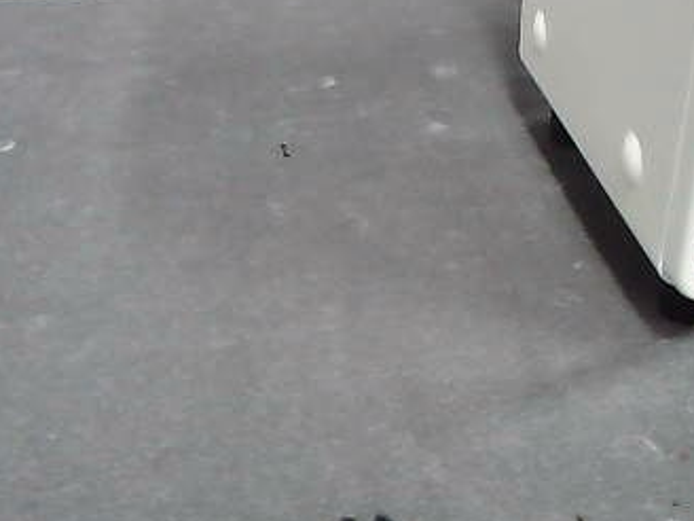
Q: Tell me the distance between the camera and the spot at (472, 519). Give it in centimeters. Leave out the unit.
A: 27.1
Q: Camera distance of the spot at (13, 147)? Give it in centimeters. Leave out the unit.
A: 49.7
Q: Which is further into the scene, the spot at (449, 308) or the spot at (551, 92)?
A: spot at (551, 92)
Q: Need depth of the spot at (392, 178) from the camera. Give it in centimeters. Leave out the unit.
A: 44.9
Q: How far does the spot at (449, 308) sit from the spot at (551, 92)? Give it in centimeters. Leave out the unit.
A: 12.6
Q: Report the depth value at the spot at (223, 327). Give it in centimeters. Leave out the unit.
A: 35.8
Q: how far the spot at (223, 327) from the spot at (392, 178)
Give it in centimeters. Leave out the unit.
A: 13.0
